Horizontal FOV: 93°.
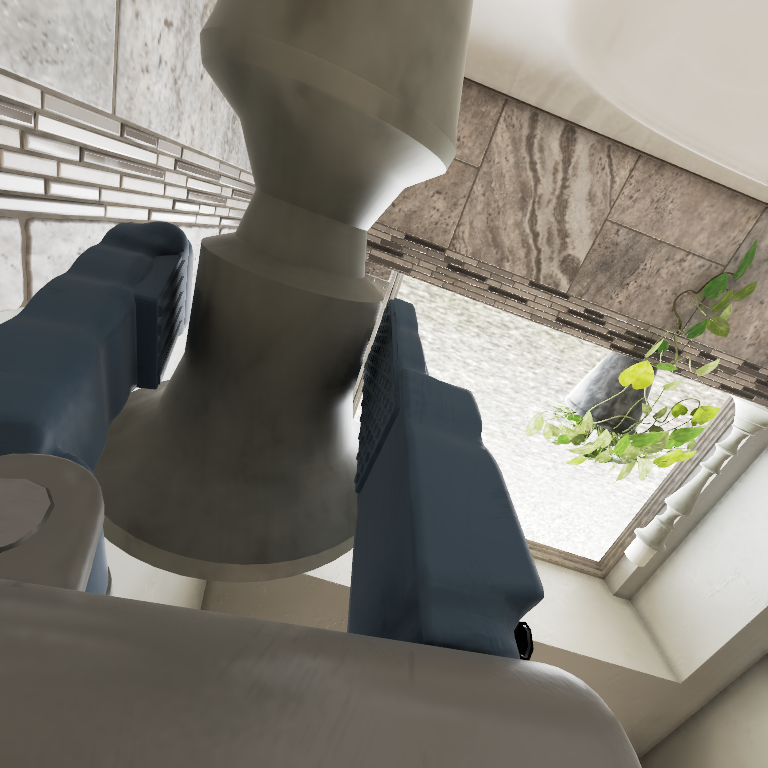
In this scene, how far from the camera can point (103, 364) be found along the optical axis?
7.2 cm

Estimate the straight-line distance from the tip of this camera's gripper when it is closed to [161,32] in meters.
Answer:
0.450

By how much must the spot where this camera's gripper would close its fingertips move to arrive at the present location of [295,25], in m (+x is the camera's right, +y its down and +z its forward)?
(-0.013, -0.044, -0.078)

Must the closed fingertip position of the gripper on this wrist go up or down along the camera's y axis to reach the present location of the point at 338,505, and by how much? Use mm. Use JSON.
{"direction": "down", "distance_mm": 60}

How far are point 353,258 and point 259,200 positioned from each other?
0.092ft

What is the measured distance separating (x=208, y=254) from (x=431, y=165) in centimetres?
6.1

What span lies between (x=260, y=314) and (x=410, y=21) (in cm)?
6.7

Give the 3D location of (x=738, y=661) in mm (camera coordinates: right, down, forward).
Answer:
(1429, 1119, 1462)

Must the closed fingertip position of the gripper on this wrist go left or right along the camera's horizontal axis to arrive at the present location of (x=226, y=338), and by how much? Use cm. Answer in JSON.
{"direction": "left", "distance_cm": 3.8}

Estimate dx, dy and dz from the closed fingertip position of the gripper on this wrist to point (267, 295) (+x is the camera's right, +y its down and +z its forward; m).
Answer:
(-0.025, -0.001, -0.054)

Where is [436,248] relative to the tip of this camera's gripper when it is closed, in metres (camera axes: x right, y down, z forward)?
(0.138, -0.325, 0.782)

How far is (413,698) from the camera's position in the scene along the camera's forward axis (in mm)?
31

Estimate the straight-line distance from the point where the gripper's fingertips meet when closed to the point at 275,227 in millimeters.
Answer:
60

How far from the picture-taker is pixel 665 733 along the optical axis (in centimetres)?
166.8

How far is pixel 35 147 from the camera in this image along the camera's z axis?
0.280 m

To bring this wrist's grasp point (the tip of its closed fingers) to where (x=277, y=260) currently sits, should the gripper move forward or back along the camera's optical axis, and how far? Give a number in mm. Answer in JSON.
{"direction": "back", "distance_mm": 51}

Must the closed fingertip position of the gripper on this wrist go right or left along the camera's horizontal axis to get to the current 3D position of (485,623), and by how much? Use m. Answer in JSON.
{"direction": "right", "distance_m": 0.016}

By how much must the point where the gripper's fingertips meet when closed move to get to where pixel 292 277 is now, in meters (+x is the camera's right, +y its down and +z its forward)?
(-0.019, -0.006, -0.053)

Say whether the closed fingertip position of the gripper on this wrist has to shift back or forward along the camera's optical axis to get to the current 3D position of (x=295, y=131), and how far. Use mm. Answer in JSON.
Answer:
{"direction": "back", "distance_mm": 64}

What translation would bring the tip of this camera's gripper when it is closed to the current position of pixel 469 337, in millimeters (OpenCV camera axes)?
(364, -176, 1386)
